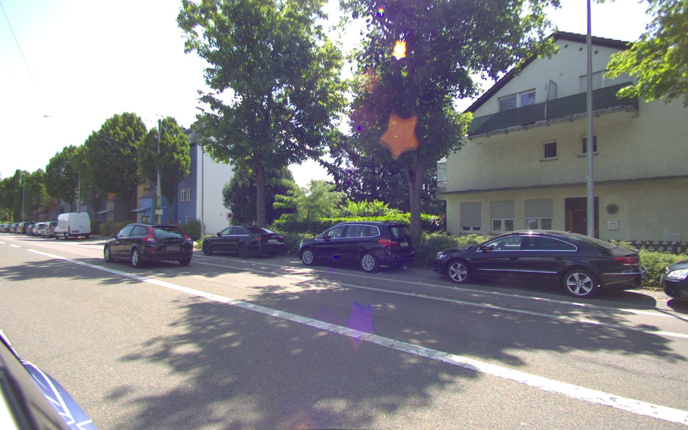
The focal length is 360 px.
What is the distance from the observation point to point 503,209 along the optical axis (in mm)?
18812

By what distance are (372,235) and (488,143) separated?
11600mm

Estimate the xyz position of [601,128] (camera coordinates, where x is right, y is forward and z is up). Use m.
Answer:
(11.48, 15.60, 3.62)

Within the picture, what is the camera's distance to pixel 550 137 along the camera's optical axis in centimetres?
1714

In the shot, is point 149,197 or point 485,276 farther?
point 149,197

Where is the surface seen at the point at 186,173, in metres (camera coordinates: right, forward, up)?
(-14.06, 33.01, 3.62)

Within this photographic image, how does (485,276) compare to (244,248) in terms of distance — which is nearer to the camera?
(485,276)

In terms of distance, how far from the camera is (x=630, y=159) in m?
14.9

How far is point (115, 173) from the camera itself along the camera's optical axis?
122 ft

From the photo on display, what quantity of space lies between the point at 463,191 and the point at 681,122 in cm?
879

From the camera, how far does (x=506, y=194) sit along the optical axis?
18.7 metres

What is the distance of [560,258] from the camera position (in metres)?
7.97

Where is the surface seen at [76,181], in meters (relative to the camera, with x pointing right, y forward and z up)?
(-38.83, 52.95, 4.62)

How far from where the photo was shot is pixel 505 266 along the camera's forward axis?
8609 mm

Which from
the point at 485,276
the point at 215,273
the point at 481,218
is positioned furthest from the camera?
the point at 481,218

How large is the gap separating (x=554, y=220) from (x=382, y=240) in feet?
34.8

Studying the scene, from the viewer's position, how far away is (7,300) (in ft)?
21.6

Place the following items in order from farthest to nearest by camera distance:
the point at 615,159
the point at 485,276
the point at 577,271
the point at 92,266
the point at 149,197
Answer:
the point at 149,197 > the point at 615,159 > the point at 92,266 > the point at 485,276 > the point at 577,271

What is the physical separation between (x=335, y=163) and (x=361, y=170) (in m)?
3.86

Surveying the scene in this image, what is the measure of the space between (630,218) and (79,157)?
2188 inches

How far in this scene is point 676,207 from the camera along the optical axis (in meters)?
13.8

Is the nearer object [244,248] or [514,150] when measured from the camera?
[244,248]

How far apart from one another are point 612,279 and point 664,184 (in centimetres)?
1006
